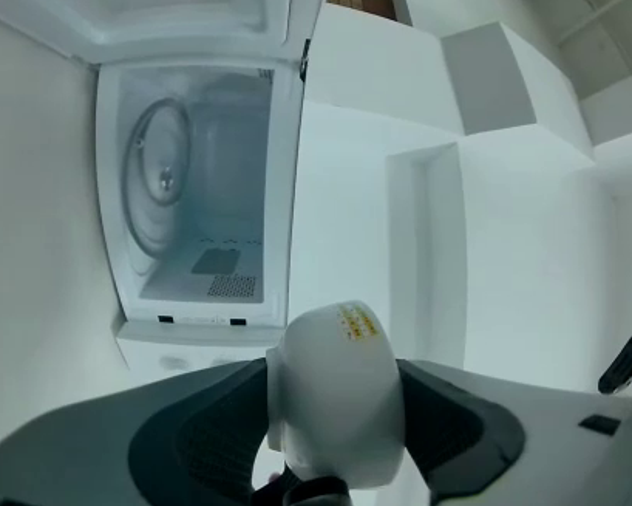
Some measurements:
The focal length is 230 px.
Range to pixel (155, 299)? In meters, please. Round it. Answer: Around 0.28 m.
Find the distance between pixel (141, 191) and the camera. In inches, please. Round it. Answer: It's roughly 11 in from the lens.
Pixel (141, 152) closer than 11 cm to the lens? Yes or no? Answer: no
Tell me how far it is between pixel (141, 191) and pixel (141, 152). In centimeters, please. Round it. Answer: Estimated: 5 cm.
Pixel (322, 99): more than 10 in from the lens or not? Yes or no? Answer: yes
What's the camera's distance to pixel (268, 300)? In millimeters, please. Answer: 300 mm or so.
